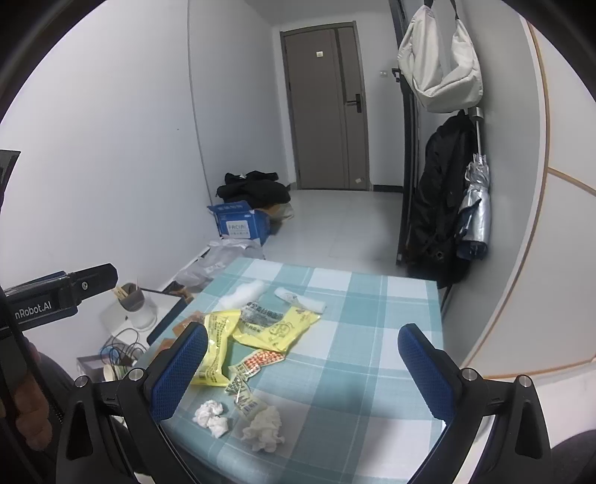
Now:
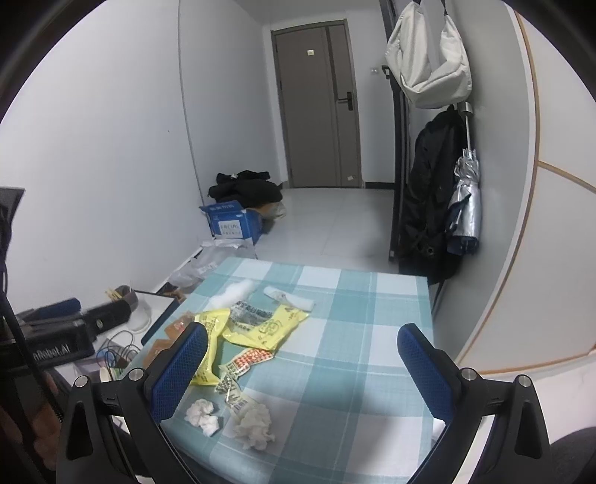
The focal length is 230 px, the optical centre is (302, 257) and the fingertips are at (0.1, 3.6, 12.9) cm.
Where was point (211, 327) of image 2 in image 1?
[221, 327]
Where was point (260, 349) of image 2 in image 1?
[271, 351]
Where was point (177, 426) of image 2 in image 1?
[183, 426]
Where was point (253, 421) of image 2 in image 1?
[263, 423]
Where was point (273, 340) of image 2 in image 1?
[284, 341]
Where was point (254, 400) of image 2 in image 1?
[265, 401]
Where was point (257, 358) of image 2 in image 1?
[267, 359]
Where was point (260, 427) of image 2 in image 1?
[270, 429]
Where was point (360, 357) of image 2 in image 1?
[370, 360]
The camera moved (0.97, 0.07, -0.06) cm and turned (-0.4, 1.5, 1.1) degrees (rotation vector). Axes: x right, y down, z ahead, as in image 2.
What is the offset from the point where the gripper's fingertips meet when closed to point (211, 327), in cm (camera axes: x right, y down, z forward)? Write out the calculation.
In image 1: (221, 327)
Lens distortion: small
With the camera's turn undone = (221, 327) rotated by (0.4, -1.5, -1.1) degrees = (216, 328)
Shift in x = 216 - 211 = 5 px, too small to triangulate
Depth by eye ≈ 29.7 cm
Right of the camera ≈ -13.0 cm
Down from the camera ≈ 9.9 cm
From the fingertips = (right, down, depth) - fingertips = (-13.0, 9.9, 29.7) - (0.1, 3.6, 12.9) = (-13.1, 6.3, 16.8) cm
Would the fingertips close on that exact spot? no
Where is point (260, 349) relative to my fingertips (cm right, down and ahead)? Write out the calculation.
In image 1: (271, 351)
Lens distortion: small
With the camera's turn undone = (271, 351) rotated by (0.4, -1.5, -1.1) degrees = (267, 350)
Shift in x = 267 - 260 = 7 px, too small to triangulate
Depth by eye ≈ 29.5 cm
Right of the camera ≈ -5.7 cm
Down from the camera ≈ 12.7 cm
From the fingertips = (right, down, depth) - fingertips = (-5.7, 12.7, 29.5) - (0.1, 3.6, 12.9) = (-5.8, 9.1, 16.6) cm
Would the fingertips close on that exact spot? no
